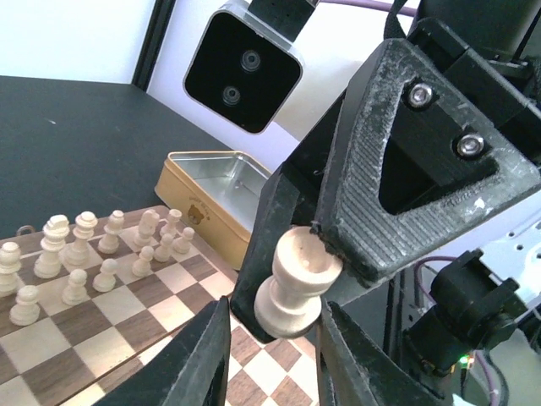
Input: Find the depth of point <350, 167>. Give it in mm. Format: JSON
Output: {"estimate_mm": 72}
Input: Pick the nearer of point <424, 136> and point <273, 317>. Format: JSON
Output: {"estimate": "point <273, 317>"}
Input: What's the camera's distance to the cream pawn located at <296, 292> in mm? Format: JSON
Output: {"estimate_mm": 65}
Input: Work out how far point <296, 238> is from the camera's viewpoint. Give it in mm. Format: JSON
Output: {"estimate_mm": 64}
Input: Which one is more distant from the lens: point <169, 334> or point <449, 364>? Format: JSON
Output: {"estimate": "point <449, 364>"}
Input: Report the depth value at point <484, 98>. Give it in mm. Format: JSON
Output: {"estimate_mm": 112}
